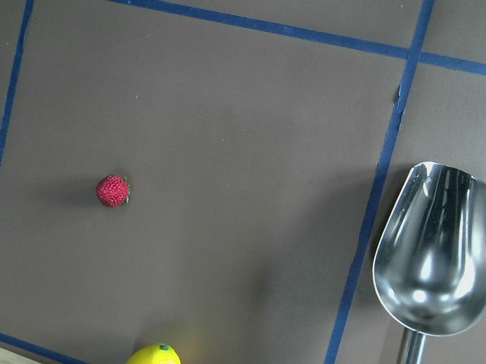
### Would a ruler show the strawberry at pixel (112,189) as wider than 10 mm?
Yes

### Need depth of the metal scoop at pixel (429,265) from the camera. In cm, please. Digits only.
29.9

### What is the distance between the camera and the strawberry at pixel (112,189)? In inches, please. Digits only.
13.6

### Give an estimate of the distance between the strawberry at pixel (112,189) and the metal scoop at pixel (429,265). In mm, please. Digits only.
298

